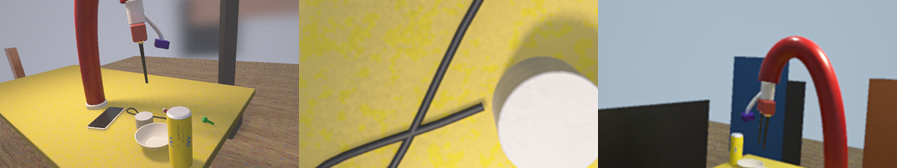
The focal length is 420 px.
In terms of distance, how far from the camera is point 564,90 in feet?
0.667

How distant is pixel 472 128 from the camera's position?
251 mm

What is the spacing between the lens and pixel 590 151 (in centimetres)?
21.2

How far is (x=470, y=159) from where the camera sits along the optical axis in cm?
25.6

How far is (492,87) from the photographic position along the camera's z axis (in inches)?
9.62

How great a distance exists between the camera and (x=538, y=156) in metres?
0.213
